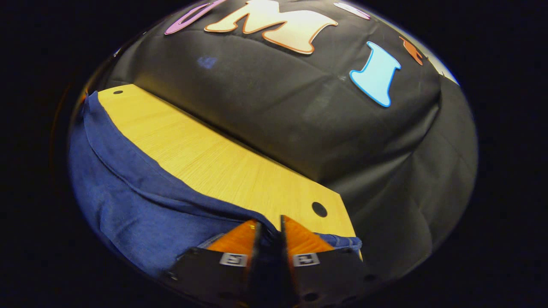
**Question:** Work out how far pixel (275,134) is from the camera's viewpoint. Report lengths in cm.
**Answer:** Around 33.7 centimetres

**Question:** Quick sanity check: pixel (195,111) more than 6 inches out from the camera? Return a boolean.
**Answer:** True

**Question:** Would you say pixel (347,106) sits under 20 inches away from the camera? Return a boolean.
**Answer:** True

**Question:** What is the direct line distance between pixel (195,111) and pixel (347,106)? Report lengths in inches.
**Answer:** Around 16.0 inches

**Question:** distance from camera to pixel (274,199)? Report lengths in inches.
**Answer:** Around 10.7 inches

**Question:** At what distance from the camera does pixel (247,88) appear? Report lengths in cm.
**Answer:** Around 26.7 centimetres

